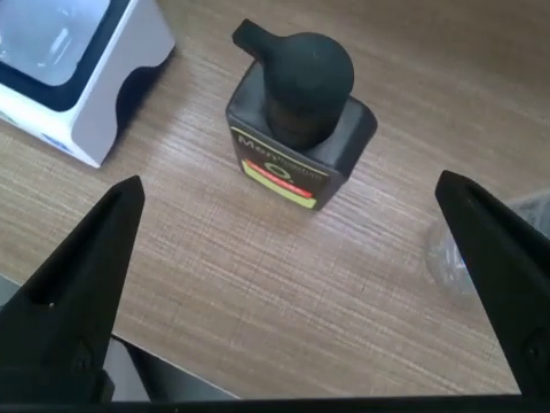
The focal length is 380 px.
What's the distance to the small black pump bottle at [301, 115] from the camera position? Tell me briefly.
=> Depth: 0.131 m.
Checking: how far is the white barcode scanner at [54, 69] from my camera right now? Answer in a sentence.
=> The depth is 0.209 m.
I need to know if the spot at pixel [303, 147] is closer than 0.23 m to the camera.
=> yes
Report the depth value at the spot at pixel [447, 86]. Tell me briefly.
=> 0.270 m, roughly.
Distance to the spot at pixel [29, 117] exceeds distance to the spot at pixel [99, 243] by how much? Tell me briefly.
=> Roughly 0.124 m.
